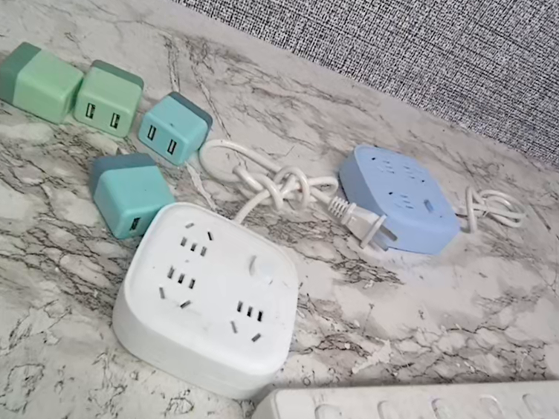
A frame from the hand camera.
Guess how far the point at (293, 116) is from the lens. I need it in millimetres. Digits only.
500
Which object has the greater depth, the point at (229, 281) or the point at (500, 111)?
point at (500, 111)
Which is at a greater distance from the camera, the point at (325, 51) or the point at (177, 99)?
point at (325, 51)
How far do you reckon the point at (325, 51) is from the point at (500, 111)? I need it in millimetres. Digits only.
280
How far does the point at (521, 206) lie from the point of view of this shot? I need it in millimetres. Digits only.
582
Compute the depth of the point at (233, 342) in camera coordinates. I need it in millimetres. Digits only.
250
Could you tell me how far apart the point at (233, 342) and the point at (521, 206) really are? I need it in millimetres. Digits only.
447
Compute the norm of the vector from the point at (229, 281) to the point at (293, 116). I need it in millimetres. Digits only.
259
